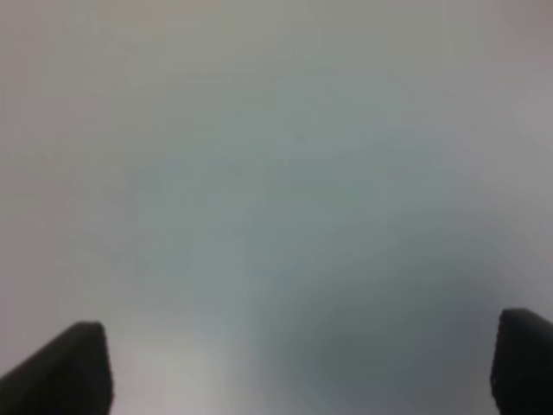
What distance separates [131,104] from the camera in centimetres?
35.4

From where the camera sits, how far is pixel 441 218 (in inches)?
13.00

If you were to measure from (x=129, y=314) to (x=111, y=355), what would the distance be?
2.5cm

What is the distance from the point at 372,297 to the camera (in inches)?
12.46

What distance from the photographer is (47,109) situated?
35.3cm

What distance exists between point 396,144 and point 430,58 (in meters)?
0.069

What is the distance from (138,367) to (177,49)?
0.212m

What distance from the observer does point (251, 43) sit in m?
0.366

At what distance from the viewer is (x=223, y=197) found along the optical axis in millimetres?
335

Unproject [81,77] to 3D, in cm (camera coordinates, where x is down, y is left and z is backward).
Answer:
(-9.1, 13.2, -36.0)

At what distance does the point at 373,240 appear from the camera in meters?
0.327

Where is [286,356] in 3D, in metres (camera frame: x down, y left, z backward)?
(0.086, -0.007, -0.307)

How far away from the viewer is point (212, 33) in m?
0.369

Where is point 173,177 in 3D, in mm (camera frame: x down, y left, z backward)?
(-22, 66, -339)

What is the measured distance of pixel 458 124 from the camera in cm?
34.8

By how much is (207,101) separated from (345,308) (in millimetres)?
164

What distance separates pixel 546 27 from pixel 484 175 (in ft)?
0.405

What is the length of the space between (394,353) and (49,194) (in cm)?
23.6
